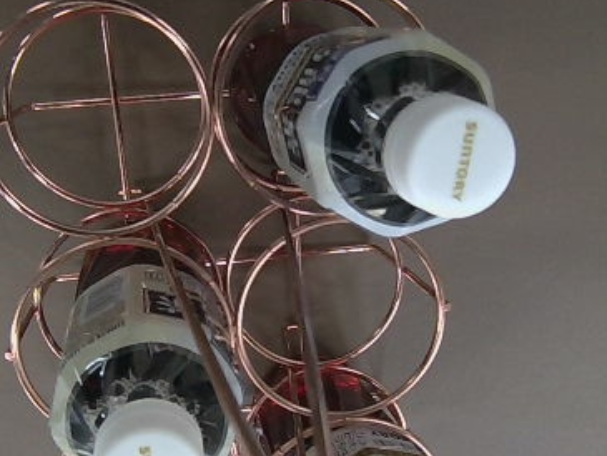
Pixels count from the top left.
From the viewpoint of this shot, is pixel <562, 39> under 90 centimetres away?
Yes.
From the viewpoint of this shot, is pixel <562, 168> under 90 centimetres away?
Yes.
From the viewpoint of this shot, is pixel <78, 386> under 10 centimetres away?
No.
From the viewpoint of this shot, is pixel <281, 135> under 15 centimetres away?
No.
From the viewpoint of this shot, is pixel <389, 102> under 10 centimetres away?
No.
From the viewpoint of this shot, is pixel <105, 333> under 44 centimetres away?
Yes.
